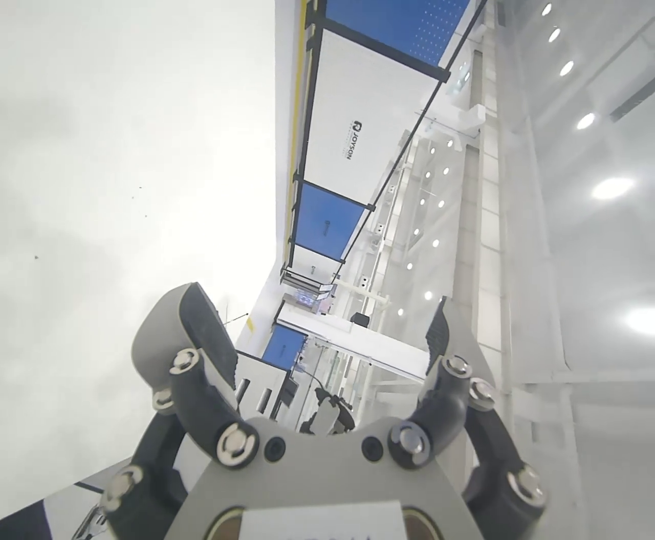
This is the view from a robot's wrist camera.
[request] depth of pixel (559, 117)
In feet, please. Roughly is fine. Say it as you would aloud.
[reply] eleven feet
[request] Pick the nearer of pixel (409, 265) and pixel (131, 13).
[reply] pixel (131, 13)
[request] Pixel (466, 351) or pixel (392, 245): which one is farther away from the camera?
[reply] pixel (392, 245)
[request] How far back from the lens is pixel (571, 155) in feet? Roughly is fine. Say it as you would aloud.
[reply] ten feet
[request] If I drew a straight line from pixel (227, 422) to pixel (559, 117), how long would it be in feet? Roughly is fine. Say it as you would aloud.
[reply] eighteen feet
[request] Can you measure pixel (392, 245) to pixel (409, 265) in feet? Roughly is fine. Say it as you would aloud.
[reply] two feet
